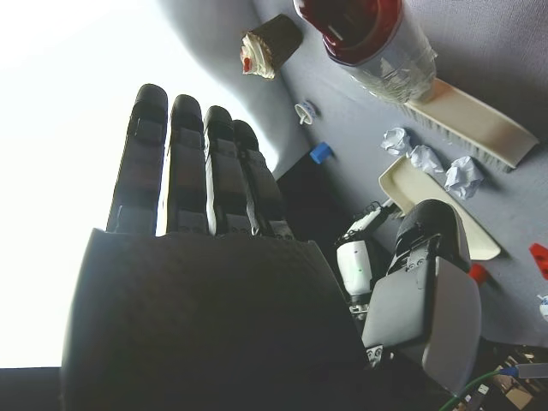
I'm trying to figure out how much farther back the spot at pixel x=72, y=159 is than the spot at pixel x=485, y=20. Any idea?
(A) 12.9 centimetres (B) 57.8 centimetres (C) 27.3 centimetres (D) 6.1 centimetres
C
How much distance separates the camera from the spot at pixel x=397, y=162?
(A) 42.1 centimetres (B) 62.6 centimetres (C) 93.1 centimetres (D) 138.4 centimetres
A
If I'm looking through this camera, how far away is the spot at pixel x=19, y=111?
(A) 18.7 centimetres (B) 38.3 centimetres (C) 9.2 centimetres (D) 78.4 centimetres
B
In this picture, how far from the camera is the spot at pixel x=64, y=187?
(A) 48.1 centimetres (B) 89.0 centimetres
A
